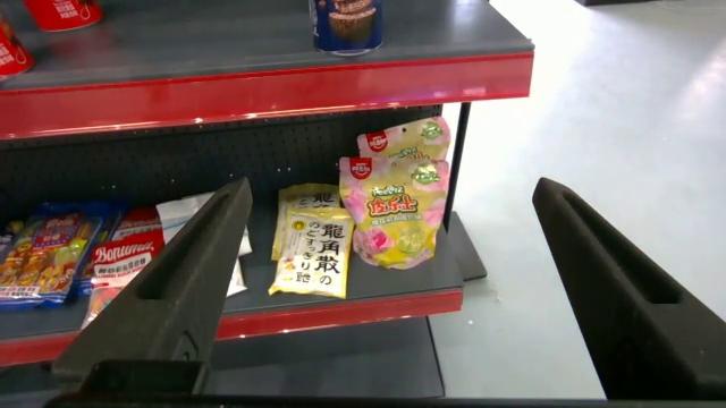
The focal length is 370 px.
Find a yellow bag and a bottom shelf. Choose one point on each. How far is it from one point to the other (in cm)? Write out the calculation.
Yellow bag: pixel (313, 237), depth ≈ 69.9 cm
Bottom shelf: pixel (340, 305), depth ≈ 63.6 cm
Gap across the image ≈ 12.3 cm
Depth gap = 69.9 - 63.6 = 6.3 cm
Total distance = √(gap across the image² + depth gap²) = √(12.3² + 6.3²) = 13.8 cm
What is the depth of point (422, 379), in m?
0.958
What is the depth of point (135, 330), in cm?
7.0
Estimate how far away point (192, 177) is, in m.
0.790
